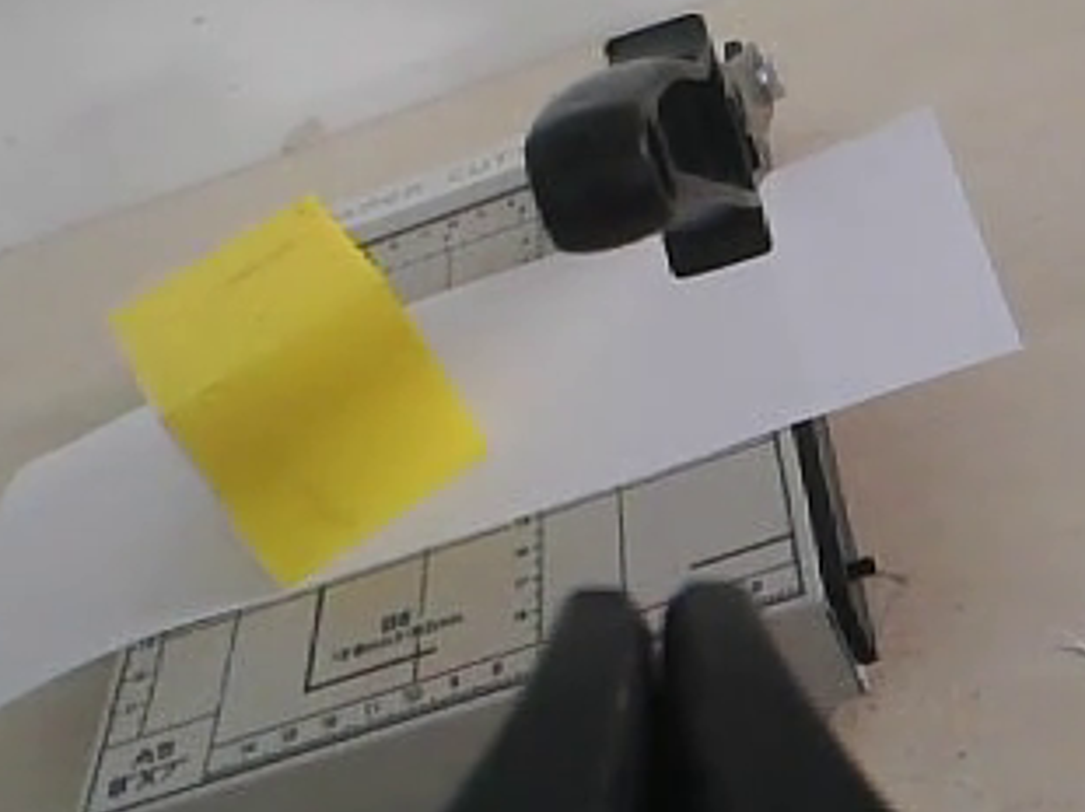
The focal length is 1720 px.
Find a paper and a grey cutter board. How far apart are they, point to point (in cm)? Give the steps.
Paper: pixel (274, 355), depth ≈ 39.9 cm
Grey cutter board: pixel (299, 726), depth ≈ 38.5 cm
Offset across the image ≈ 8.2 cm
Depth offset = 39.9 - 38.5 = 1.4 cm
Total distance = √(offset across the image² + depth offset²) = √(8.2² + 1.4²) = 8.3 cm
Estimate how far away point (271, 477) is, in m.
0.410
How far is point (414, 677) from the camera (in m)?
0.384
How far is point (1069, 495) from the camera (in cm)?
40.4
